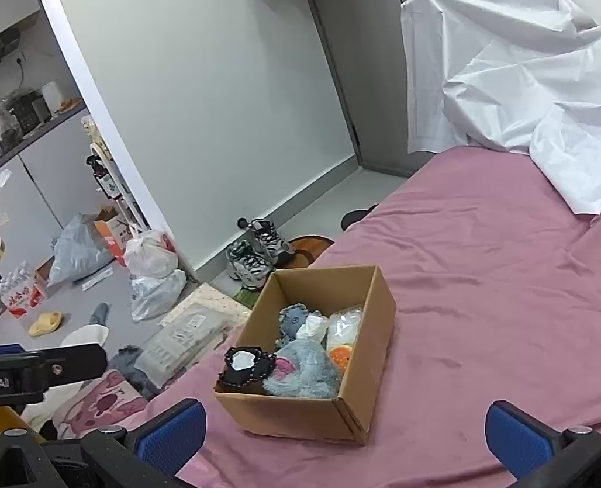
Of the spot at pixel (566, 406) and the spot at pixel (453, 133), the lower depth value goes to the spot at pixel (566, 406).
Comparing the spot at pixel (258, 10) and the spot at pixel (389, 249), the smaller distance from the camera belongs to the spot at pixel (389, 249).
From the spot at pixel (258, 10) to the spot at pixel (389, 249) it is 124.7 cm.
For the spot at pixel (55, 363) versus the spot at pixel (172, 98), closer to the camera is the spot at pixel (55, 363).
The distance from the camera to the spot at pixel (533, 48) is 84.2 cm.
A straight line from the spot at pixel (533, 48) to the spot at pixel (453, 133) would be 29.6 cm long.
